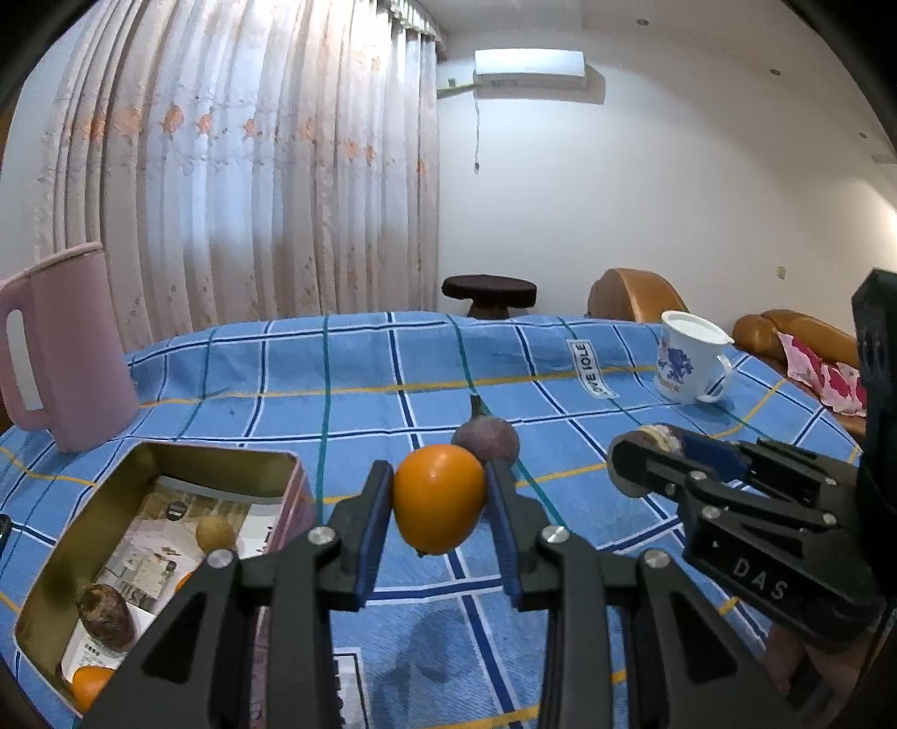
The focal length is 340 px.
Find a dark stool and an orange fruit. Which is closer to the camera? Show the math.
Dark stool: pixel (488, 292), depth ≈ 195.9 cm
Orange fruit: pixel (439, 497), depth ≈ 10.4 cm
Compare the depths: 10.4 < 195.9
Closer: orange fruit
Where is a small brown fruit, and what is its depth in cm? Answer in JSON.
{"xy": [216, 533], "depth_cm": 15.4}
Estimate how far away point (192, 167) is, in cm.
69.8
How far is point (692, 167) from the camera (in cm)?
162.4
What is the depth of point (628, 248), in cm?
207.1
